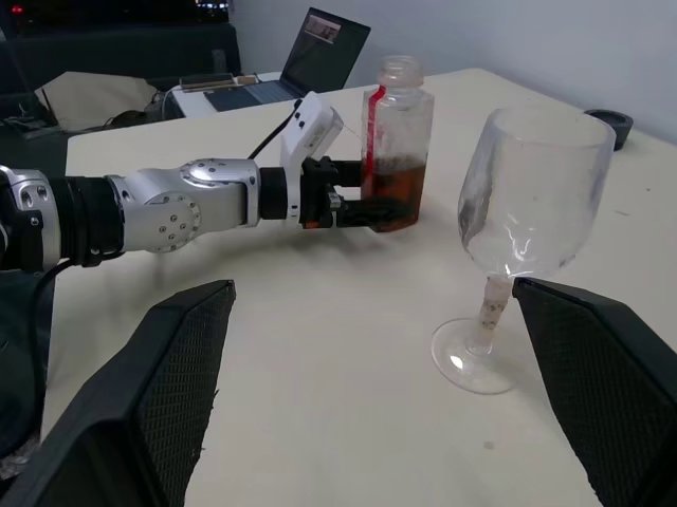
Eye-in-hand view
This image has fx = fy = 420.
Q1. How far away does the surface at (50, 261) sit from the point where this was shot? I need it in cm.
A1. 28 centimeters

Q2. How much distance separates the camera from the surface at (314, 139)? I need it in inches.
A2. 13 inches

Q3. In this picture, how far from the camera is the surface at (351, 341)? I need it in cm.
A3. 31 centimeters

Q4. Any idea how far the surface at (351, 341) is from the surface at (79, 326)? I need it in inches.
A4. 8 inches

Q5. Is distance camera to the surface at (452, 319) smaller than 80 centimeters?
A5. yes

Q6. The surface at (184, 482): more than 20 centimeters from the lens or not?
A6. no

